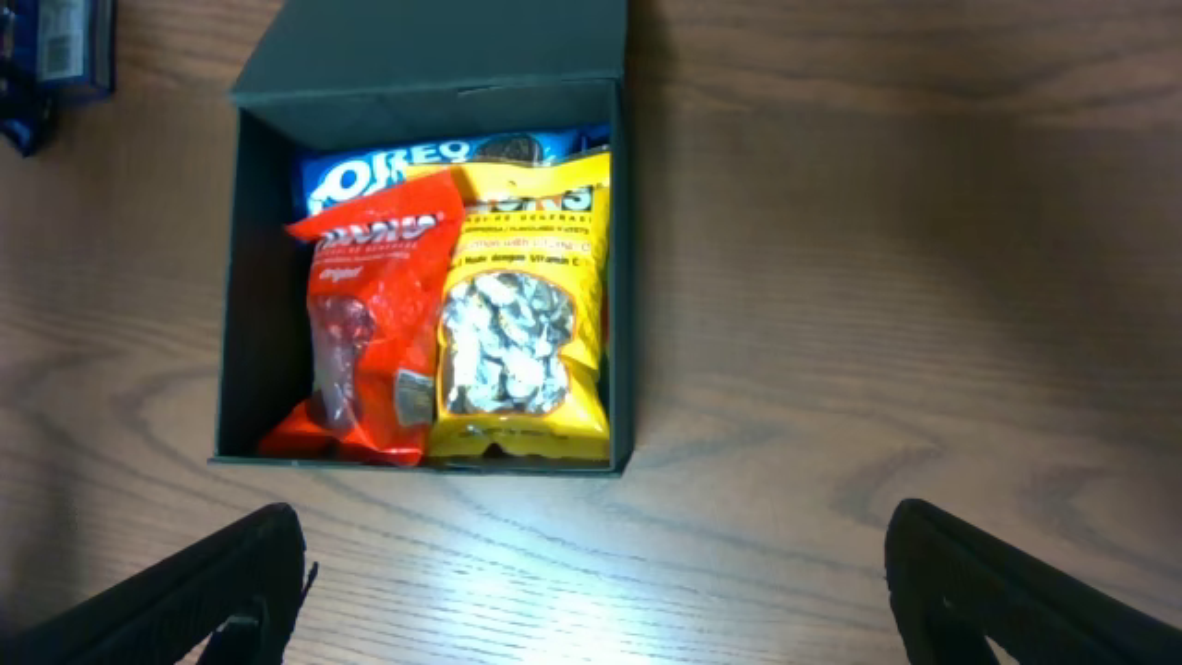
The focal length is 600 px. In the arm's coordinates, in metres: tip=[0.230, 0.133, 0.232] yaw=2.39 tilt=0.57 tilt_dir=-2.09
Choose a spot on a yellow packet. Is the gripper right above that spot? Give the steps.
Yellow packet: pixel (523, 289)
Going straight down, the gripper lands at: (650, 446)
Offset right in the image ≈ -0.059 m
Offset up in the image ≈ 0.079 m
Image right, in the arm's axes = (cos(yaw), sin(yaw)) = (cos(2.39), sin(2.39)) = (-0.731, 0.683)
Image up, in the arm's axes = (-sin(yaw), cos(yaw)) = (-0.683, -0.731)
Move = offset right × image right + offset up × image up = -0.059 × (-0.731, 0.683) + 0.079 × (-0.683, -0.731) = (-0.011, -0.098) m
Target = tip + move = (0.230, 0.133) + (-0.011, -0.098) = (0.219, 0.035) m
Distance to move = √((-0.011)² + (-0.098)²) = 0.099 m
Lined up (within 0.02 m)? 0.099 ≥ 0.02, so no
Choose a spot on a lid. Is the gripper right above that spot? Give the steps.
Lid: pixel (342, 45)
Going straight down, the gripper lands at: (650, 446)
Offset right in the image ≈ -0.152 m
Offset up in the image ≈ 0.203 m
Image right, in the arm's axes = (cos(yaw), sin(yaw)) = (cos(2.39), sin(2.39)) = (-0.731, 0.683)
Image up, in the arm's axes = (-sin(yaw), cos(yaw)) = (-0.683, -0.731)
Move = offset right × image right + offset up × image up = -0.152 × (-0.731, 0.683) + 0.203 × (-0.683, -0.731) = (-0.028, -0.252) m
Target = tip + move = (0.230, 0.133) + (-0.028, -0.252) = (0.202, -0.119) m
Distance to move = √((-0.028)² + (-0.252)²) = 0.254 m
Lined up (within 0.02 m)? 0.254 ≥ 0.02, so no
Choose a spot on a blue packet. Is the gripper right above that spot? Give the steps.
Blue packet: pixel (342, 176)
Going straight down, the gripper lands at: (650, 446)
Offset right in the image ≈ -0.167 m
Offset up in the image ≈ 0.148 m
Image right, in the arm's axes = (cos(yaw), sin(yaw)) = (cos(2.39), sin(2.39)) = (-0.731, 0.683)
Image up, in the arm's axes = (-sin(yaw), cos(yaw)) = (-0.683, -0.731)
Move = offset right × image right + offset up × image up = -0.167 × (-0.731, 0.683) + 0.148 × (-0.683, -0.731) = (0.021, -0.222) m
Target = tip + move = (0.230, 0.133) + (0.021, -0.222) = (0.251, -0.089) m
Distance to move = √(0.021² + (-0.222)²) = 0.223 m
Lined up (within 0.02 m)? 0.223 ≥ 0.02, so no
